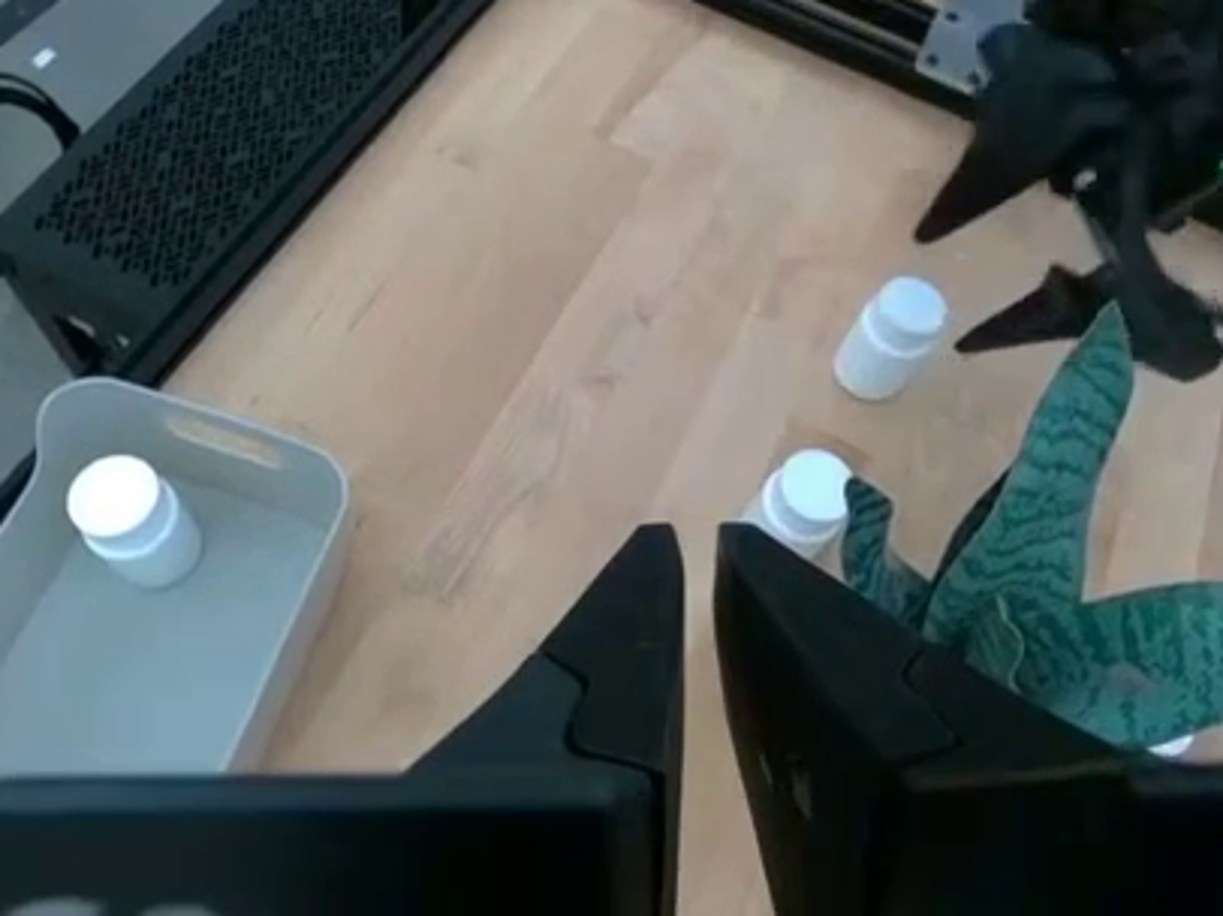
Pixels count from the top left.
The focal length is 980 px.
[request] From the camera's view, to catch the round white cap at (118, 483) before it topples sideways into the bottle at (902, 317), put the support on its left or right side?
[reply] Right.
[request] Sweeping a sheet leftward across the whole view, which ends up covered first: the bottle at (902, 317) or the round white cap at (118, 483)?
[reply] The bottle.
